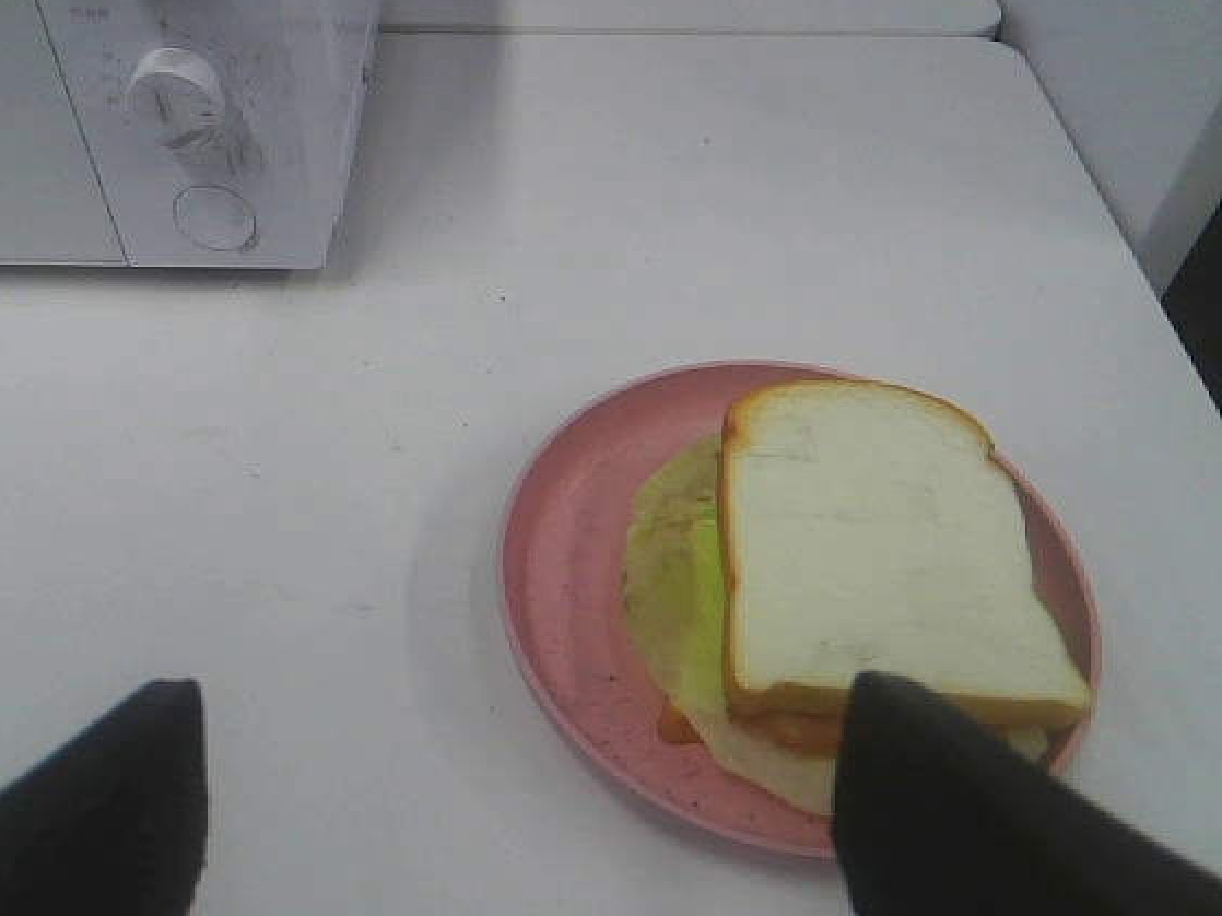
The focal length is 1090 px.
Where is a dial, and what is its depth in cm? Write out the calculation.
Position in the image: (175, 92)
Edge pixels: (148, 130), (211, 66)
Size in the image = √((211 − 148)² + (130 − 66)²) = 90 px
Real size ≈ 3.6 cm
Distance from the camera = focal length × real size / size in the image = 1090 × 3.6 / 90 = 43.6 cm
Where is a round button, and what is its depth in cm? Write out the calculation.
Position in the image: (213, 217)
Edge pixels: (175, 218), (254, 218)
Size in the image = 254 − 175 = 79 px
Real size ≈ 3.5 cm
Distance from the camera = focal length × real size / size in the image = 1090 × 3.5 / 79 = 48.3 cm
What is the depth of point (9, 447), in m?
0.47
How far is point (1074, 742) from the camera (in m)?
0.36
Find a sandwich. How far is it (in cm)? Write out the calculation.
Position in the image: (840, 536)
Edge pixels: (641, 655), (1024, 533)
Size in the image = √((1024 − 641)² + (655 − 533)²) = 402 px
Real size ≈ 13.8 cm
Distance from the camera = focal length × real size / size in the image = 1090 × 13.8 / 402 = 37.4 cm
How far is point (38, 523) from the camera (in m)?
0.44
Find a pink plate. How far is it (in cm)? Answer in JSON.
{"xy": [569, 512], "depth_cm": 43.7}
